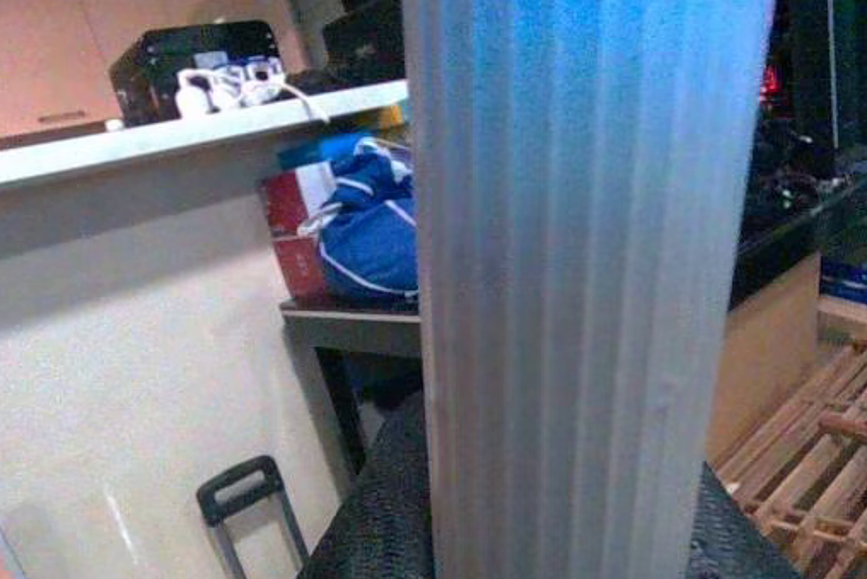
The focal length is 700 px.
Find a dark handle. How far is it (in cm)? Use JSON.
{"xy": [214, 511], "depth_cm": 115.4}
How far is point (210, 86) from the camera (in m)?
1.317
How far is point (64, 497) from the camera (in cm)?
106.4
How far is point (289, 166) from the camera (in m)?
1.211
